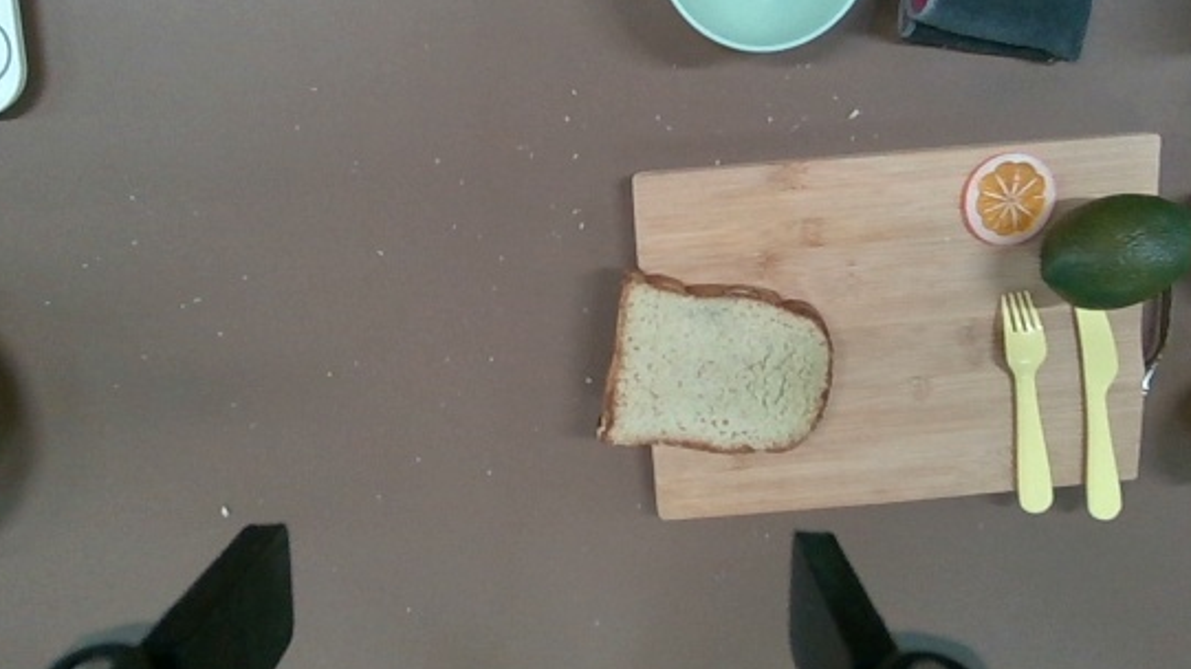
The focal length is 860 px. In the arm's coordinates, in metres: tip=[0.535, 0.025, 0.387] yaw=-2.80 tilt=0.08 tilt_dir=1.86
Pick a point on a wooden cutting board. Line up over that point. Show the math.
Wooden cutting board: at (866, 238)
Where the gripper would land: (583, 212)
Gap right in the picture ≈ 0.179 m
Gap up in the picture ≈ -0.017 m
Picture right, in the arm's axes = (cos(yaw), sin(yaw)) = (cos(-2.80), sin(-2.80)) = (-0.942, -0.335)
Picture up, in the arm's axes = (-sin(yaw), cos(yaw)) = (0.335, -0.942)
Move = gap right × picture right + gap up × picture up = 0.179 × (-0.942, -0.335) + (-0.017) × (0.335, -0.942) = (-0.174, -0.044) m
Target = tip + move = (0.535, 0.025) + (-0.174, -0.044) = (0.361, -0.019) m
Distance to move = √((-0.174)² + (-0.044)²) = 0.179 m
Lined up to begin with (within 0.02 m)? 0.179 ≥ 0.02, so no
